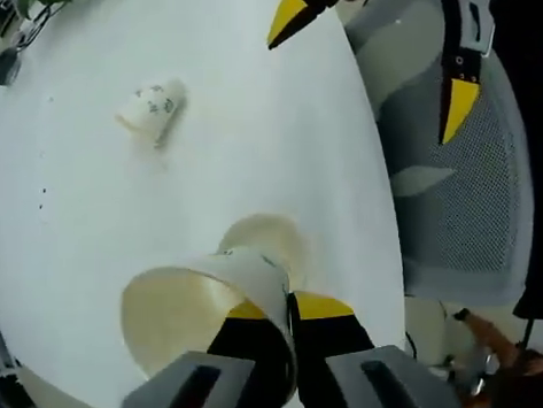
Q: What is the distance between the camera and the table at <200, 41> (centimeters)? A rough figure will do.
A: Approximately 31 cm.
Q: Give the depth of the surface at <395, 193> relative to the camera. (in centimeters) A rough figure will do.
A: It's about 31 cm away.
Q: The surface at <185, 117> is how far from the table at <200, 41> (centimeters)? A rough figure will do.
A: Around 14 cm.
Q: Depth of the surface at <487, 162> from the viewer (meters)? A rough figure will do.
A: About 0.17 m.
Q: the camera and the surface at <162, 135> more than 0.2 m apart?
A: yes
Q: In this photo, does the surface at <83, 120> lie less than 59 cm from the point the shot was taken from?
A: yes
